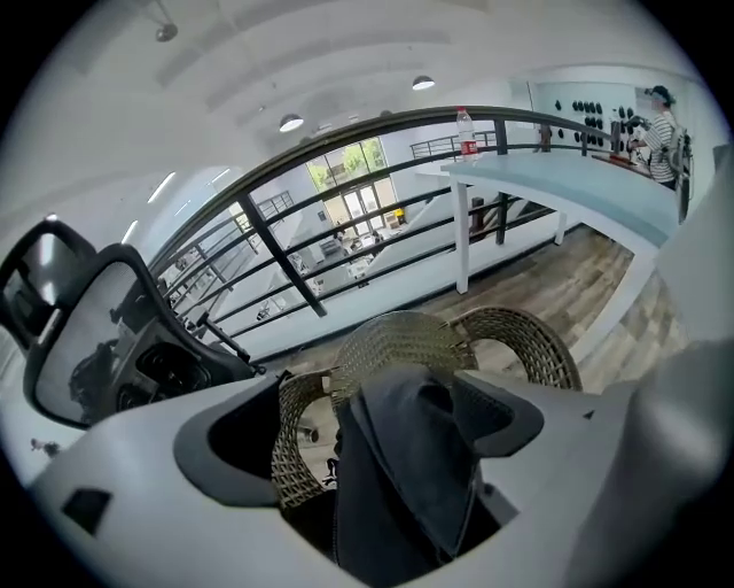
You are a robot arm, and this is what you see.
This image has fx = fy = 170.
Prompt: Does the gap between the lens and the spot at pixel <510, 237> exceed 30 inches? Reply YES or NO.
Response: YES

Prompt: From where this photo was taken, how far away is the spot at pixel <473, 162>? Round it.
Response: About 51 centimeters from the camera.

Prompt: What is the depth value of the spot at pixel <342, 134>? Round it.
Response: It's roughly 56 centimeters from the lens.

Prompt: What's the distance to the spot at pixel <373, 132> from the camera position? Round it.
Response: The camera is 57 centimeters from the spot at pixel <373, 132>.

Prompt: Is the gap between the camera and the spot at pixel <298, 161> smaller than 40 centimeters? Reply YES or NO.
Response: NO

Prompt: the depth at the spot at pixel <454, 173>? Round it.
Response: The depth is 58 centimeters.

